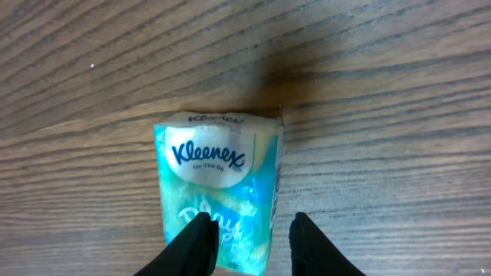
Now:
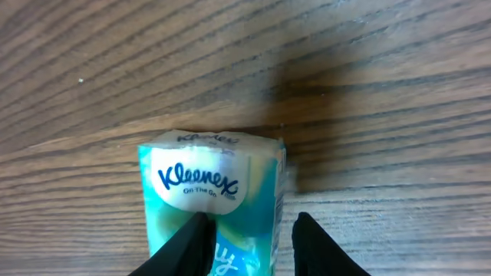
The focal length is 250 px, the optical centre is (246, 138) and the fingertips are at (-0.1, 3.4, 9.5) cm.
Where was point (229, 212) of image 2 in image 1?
[236, 183]
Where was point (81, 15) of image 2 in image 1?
[94, 3]
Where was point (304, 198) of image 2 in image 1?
[299, 170]
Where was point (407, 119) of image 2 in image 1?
[388, 101]
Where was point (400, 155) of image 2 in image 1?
[382, 131]
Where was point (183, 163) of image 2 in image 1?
[194, 141]
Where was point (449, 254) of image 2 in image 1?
[420, 215]
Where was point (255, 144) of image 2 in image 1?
[258, 123]
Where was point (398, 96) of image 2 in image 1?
[380, 81]
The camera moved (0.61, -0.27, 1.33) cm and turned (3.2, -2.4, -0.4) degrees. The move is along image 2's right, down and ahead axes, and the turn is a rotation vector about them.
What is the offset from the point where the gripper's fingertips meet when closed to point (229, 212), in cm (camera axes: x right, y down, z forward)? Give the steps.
In image 1: (236, 183)
Lens distortion: small
Without the rotation = (236, 183) rotated by (-3.2, 2.4, 0.4) degrees = (246, 197)
Shift in x = 246 - 229 = 17 px
Pixels from centre = 246 - 246 = 0 px
Depth = (focal length · move right - pixels from centre · move ahead) / shift = (250 · 0.61 - 0 · 1.33) / 17 = (152.5 - 0) / 17 = 152.5 / 17 = 9.0 cm
Right of the camera = (x - centre x) · depth / focal length = (229 - 246) · 9.0 / 250 = -0.6 cm
Down from the camera = (y - centre y) · depth / focal length = (212 - 138) · 9.0 / 250 = 2.7 cm
From the fingertips = (right, down, depth) - fingertips = (-0.6, 2.7, 9.0) - (-0.1, 3.4, 9.5) = (-0.5, -0.7, -0.5) cm
If I closed now, would that point be between the fingertips? yes
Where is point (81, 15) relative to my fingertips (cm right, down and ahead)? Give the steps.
In image 1: (94, 3)
Lens distortion: small
Without the rotation = (94, 3) rotated by (-3.2, 2.4, 0.4) degrees = (113, 22)
Shift in x = 113 - 81 = 32 px
Pixels from centre = 113 - 246 = -133 px
Depth = (focal length · move right - pixels from centre · move ahead) / shift = (250 · 0.61 - (-133) · 1.33) / 32 = (152.5 - (-176.89)) / 32 = 329.39 / 32 = 10.3 cm
Right of the camera = (x - centre x) · depth / focal length = (81 - 246) · 10.3 / 250 = -6.8 cm
Down from the camera = (y - centre y) · depth / focal length = (15 - 138) · 10.3 / 250 = -5.1 cm
From the fingertips = (right, down, depth) - fingertips = (-6.8, -5.1, 10.3) - (-0.1, 3.4, 9.5) = (-6.7, -8.5, 0.8) cm
If I closed now, would that point be between the fingertips? no
